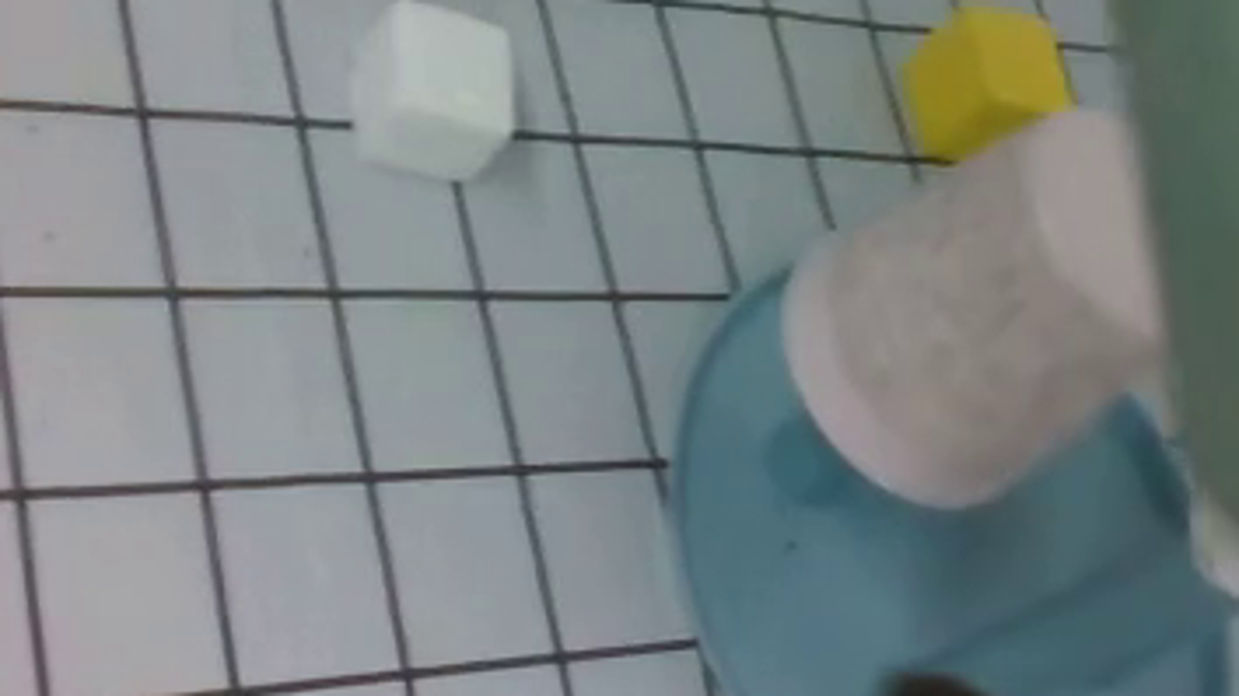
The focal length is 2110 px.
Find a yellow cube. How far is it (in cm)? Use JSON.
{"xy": [981, 75], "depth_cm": 62.1}
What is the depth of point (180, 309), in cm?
49.1
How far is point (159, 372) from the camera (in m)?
0.48
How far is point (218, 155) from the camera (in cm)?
51.6
